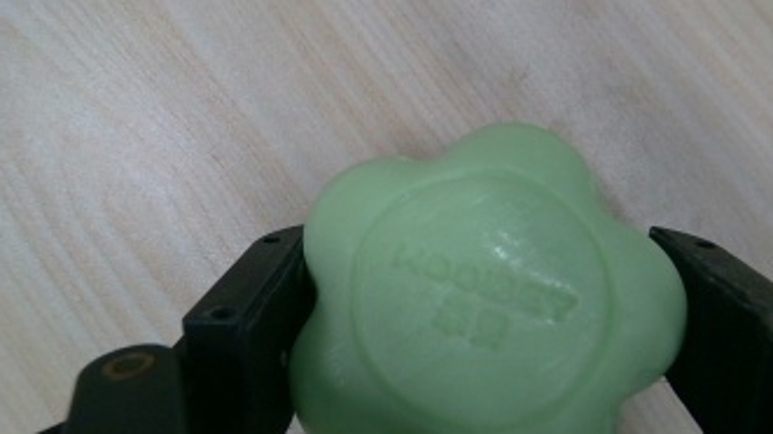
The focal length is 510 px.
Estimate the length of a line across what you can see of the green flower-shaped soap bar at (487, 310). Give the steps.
Physical span ≈ 5.4 cm
Edge pixels: (318, 291), (680, 332)
Span in the image = √((680 - 318)² + (332 - 291)²) = 364 px
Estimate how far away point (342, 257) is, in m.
0.075
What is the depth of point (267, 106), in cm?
12.0
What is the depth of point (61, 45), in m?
0.118
